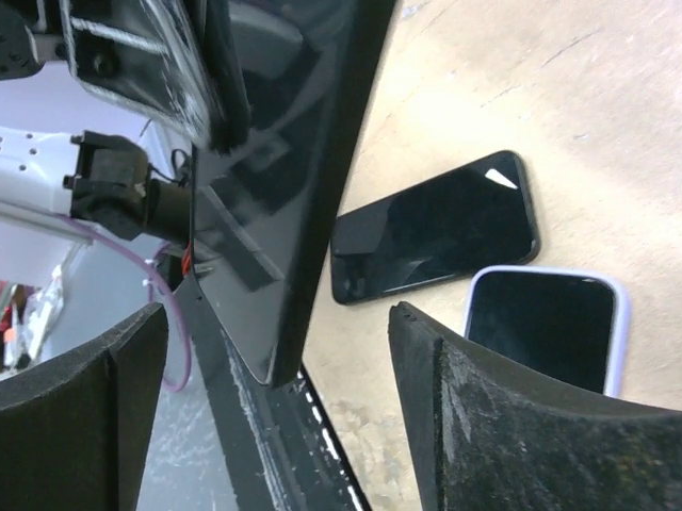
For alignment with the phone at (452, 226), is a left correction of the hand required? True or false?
False
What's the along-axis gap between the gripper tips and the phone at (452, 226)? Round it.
Still 12 centimeters.
